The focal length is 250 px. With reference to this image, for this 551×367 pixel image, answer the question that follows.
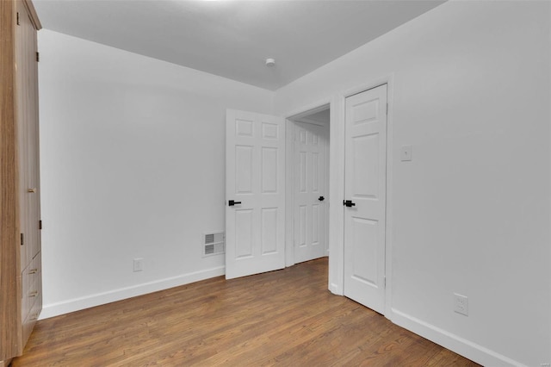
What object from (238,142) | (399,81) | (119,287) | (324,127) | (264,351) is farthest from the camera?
(324,127)

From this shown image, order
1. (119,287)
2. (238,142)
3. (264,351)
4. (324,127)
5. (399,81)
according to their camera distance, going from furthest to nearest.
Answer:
(324,127) > (238,142) > (119,287) > (399,81) > (264,351)

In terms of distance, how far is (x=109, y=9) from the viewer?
1917 mm

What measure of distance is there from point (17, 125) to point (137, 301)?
1841 mm

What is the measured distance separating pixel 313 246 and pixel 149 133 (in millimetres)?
2683

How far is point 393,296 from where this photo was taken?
2.12 meters

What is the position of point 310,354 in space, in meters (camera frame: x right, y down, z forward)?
(0.23, 1.15, 1.69)

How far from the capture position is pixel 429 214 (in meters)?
1.89

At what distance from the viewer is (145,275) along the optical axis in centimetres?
265

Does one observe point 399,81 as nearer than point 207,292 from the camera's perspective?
Yes

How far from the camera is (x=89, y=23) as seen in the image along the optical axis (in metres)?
2.10

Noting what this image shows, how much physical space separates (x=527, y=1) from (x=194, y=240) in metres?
3.33

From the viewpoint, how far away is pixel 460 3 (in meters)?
1.73

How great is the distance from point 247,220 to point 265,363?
1.69 m

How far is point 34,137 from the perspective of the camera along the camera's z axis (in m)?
1.84

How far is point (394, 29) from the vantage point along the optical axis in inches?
83.3

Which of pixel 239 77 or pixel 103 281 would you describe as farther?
pixel 239 77

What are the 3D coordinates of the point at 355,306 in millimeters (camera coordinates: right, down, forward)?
(759, 1157, 2363)

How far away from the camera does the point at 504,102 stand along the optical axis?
1546 millimetres

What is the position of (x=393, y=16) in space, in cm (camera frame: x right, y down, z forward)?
(92, -131, 197)

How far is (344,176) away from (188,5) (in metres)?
1.97

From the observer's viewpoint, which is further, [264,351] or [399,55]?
[399,55]

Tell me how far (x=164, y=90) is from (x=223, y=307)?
7.71 ft
